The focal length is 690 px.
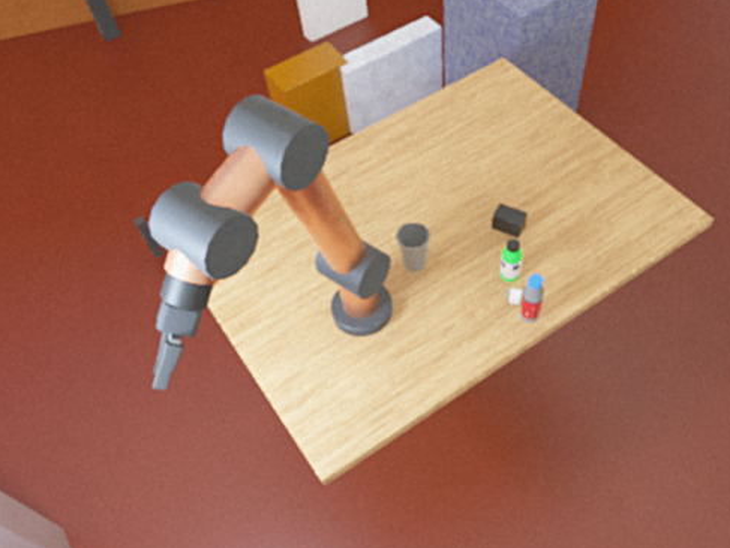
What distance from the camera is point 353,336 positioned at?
1.529m

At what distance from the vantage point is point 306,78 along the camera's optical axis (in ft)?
9.125

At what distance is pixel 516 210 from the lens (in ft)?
5.367

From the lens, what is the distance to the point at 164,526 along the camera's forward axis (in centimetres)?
213.1

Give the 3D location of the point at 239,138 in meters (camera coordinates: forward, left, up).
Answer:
(1.023, 0.183, 0.197)

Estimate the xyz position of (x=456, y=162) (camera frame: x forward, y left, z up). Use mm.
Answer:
(1820, -243, 296)

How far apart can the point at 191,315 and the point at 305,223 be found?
265mm

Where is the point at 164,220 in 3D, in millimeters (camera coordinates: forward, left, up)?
(1005, 287, 76)

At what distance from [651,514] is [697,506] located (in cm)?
14.3

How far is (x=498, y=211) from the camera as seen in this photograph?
1639 millimetres

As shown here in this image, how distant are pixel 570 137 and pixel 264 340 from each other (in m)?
0.977

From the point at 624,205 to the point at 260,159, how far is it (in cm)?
103.6

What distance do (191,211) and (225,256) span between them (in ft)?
0.258

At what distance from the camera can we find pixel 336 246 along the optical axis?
1271 mm

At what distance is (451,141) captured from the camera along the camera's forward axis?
1869 mm

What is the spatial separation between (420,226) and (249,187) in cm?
63.9

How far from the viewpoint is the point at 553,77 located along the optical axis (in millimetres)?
2589

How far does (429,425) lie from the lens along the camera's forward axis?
2.229 metres
